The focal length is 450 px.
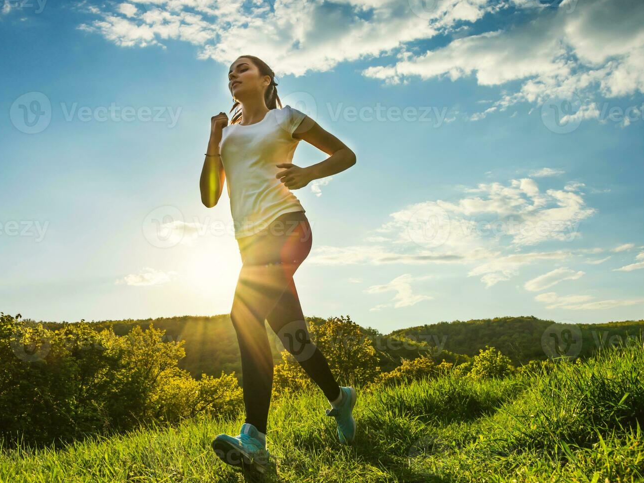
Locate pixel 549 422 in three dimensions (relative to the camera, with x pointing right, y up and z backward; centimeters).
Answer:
(114, -90, -223)

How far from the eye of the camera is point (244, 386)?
2472 millimetres

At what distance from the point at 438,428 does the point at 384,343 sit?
3929cm

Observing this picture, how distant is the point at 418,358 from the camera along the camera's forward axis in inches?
794

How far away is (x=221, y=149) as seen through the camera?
2846 mm

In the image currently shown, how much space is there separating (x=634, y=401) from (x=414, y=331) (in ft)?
203

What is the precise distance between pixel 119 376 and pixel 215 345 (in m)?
45.6

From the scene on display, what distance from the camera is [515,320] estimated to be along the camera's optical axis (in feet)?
201

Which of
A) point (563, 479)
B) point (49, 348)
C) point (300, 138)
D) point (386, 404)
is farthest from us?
point (49, 348)

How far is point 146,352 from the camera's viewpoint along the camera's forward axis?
106 feet

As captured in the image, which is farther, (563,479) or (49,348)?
(49,348)

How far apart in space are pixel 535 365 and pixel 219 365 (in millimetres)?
61456

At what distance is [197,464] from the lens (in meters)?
2.45

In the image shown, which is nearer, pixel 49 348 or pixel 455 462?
pixel 455 462

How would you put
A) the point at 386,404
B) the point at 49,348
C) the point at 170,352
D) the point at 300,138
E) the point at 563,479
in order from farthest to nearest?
the point at 170,352 > the point at 49,348 > the point at 386,404 > the point at 300,138 > the point at 563,479

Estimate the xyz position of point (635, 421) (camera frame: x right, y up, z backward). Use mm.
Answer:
(1536, -882, -2175)

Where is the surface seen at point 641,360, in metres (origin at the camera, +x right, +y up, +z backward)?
(1.79, -0.67, -2.50)

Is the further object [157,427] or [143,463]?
[157,427]

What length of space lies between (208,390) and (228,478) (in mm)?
36414

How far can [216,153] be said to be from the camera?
2.89 meters

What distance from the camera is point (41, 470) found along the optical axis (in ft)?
8.68

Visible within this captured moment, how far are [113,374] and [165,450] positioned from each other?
26.0m

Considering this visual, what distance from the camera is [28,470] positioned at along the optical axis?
2.72 meters
